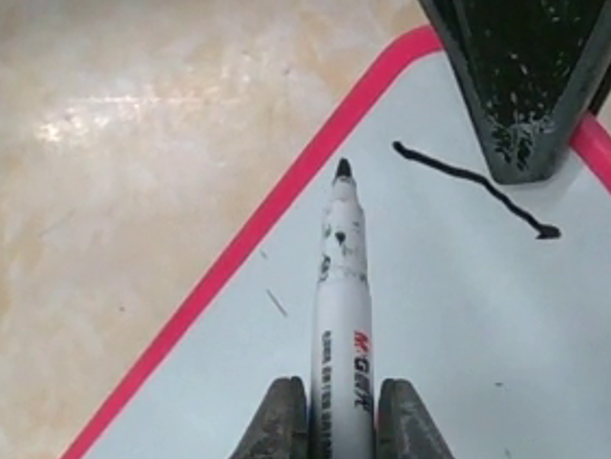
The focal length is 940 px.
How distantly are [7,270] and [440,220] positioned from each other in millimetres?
271

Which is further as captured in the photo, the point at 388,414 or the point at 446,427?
the point at 446,427

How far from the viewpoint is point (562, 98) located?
0.173m

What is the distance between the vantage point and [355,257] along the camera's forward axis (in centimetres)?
16.2

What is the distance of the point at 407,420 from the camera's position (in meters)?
0.114

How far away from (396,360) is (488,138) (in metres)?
0.069

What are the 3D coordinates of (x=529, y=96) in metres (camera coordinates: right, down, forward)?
(0.043, -0.025, 0.177)

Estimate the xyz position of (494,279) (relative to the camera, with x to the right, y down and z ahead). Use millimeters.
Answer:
(42, 11, 205)

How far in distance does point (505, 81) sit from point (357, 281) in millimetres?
52

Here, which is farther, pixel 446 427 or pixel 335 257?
pixel 446 427

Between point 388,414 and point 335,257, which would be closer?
point 388,414

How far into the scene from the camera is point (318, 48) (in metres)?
0.432

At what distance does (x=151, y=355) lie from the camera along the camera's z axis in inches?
11.70

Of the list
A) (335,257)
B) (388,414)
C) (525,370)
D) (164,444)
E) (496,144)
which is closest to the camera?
(388,414)

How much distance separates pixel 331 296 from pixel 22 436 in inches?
11.68

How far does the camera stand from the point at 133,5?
0.445 meters

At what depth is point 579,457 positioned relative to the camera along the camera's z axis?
0.205 meters

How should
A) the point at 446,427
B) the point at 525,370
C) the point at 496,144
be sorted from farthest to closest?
the point at 446,427
the point at 525,370
the point at 496,144

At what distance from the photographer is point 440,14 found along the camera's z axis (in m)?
0.177

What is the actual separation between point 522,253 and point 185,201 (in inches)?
9.75

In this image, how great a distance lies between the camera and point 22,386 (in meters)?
0.415

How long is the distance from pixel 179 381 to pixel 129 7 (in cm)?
21.7

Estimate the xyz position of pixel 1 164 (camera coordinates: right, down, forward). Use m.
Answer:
(-0.136, -0.029, 0.436)
